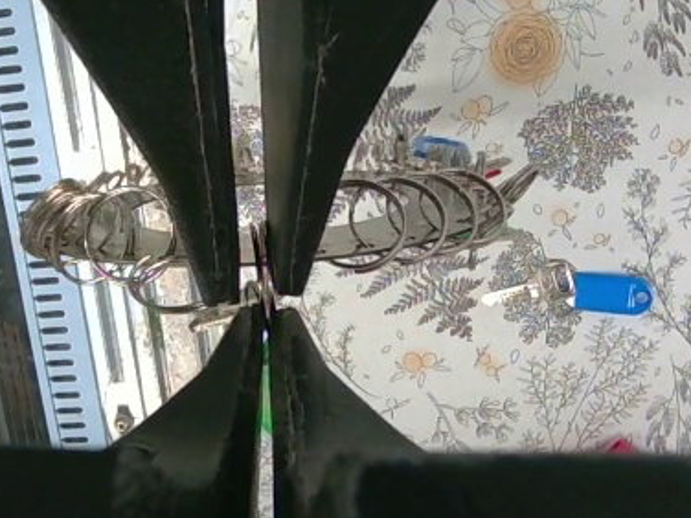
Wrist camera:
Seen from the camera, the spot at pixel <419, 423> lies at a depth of 464 mm.
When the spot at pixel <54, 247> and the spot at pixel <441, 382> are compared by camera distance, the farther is the spot at pixel <441, 382>.
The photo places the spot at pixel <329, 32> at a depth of 86 mm.
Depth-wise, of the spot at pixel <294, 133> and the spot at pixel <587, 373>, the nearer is the spot at pixel <294, 133>.
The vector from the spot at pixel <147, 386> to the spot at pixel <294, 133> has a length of 391 mm.
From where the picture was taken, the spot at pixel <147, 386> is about 461 mm away.
